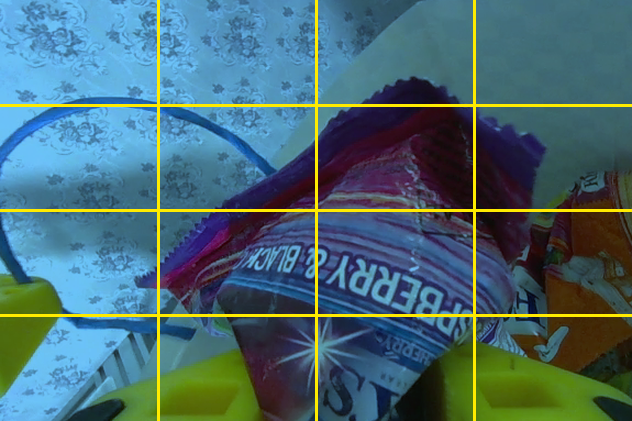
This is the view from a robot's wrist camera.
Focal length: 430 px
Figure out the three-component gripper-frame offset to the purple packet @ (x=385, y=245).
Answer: You'd move 0.003 m to the right, 0.039 m up and 0.017 m back.
